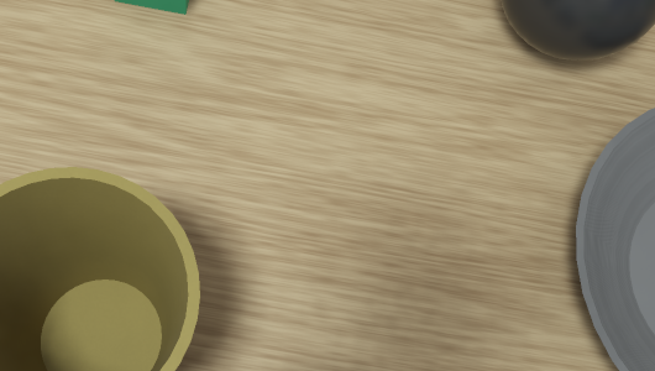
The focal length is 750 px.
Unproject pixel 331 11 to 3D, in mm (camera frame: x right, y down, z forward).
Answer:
(2, -75, 324)

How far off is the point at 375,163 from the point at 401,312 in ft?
0.197

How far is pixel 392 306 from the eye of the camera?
0.286m

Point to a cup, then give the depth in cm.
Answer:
(59, 302), 26.2 cm

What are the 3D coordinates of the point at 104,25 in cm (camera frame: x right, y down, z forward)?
(-9.1, -6.5, 30.4)

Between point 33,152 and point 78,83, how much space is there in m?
0.033

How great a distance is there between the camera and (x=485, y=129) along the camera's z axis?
317 mm

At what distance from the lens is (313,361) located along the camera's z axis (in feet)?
0.899

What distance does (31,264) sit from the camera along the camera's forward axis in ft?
0.751

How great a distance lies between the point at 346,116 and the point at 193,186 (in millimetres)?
69

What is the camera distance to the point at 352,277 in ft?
0.941

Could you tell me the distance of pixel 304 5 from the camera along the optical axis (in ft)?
1.058

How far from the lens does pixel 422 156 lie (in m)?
0.308

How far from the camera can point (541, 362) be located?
0.288 meters
